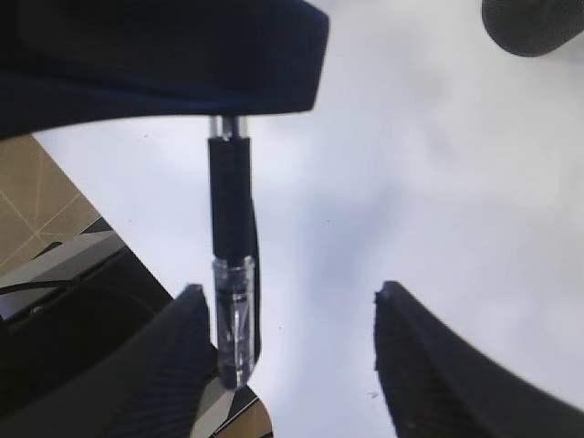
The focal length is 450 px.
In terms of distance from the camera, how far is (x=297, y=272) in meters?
0.375

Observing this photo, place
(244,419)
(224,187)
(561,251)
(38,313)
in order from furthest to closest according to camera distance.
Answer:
(244,419) > (38,313) > (561,251) > (224,187)

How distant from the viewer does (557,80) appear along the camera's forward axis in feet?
1.234

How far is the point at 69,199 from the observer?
1202 millimetres

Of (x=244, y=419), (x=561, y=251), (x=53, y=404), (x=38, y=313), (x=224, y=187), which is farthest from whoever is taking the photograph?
(x=244, y=419)

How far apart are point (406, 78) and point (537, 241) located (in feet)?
0.565

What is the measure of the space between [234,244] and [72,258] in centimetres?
80.2

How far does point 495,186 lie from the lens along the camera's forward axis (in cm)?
37.3

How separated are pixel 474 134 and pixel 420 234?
9.6 centimetres

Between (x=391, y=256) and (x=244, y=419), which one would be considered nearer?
(x=391, y=256)

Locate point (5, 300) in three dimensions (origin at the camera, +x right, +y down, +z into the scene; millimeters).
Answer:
(-403, 138, 632)

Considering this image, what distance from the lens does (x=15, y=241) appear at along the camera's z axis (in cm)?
122.4

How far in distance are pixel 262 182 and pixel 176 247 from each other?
91mm

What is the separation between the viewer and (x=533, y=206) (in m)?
0.371

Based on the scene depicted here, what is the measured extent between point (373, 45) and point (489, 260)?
204 mm

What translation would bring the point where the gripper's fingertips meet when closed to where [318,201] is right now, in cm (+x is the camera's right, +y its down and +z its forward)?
(2.2, -2.6, 25.6)

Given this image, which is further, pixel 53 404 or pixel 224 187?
pixel 224 187

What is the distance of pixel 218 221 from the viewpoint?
0.108 metres

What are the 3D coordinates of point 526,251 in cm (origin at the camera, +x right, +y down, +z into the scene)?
(19.0, 4.0, 36.9)

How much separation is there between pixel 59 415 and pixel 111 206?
1.116 feet

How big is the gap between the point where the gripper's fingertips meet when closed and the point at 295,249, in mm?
255

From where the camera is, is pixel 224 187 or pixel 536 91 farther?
pixel 536 91

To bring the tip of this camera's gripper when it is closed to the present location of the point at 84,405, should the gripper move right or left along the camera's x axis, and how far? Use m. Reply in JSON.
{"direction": "left", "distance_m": 0.030}

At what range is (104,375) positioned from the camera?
77mm

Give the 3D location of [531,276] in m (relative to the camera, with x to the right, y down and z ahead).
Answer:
(0.193, 0.060, 0.368)

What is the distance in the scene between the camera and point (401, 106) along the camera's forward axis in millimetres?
379

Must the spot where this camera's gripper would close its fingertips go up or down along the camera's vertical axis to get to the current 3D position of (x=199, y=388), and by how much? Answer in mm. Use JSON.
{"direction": "down", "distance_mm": 19}
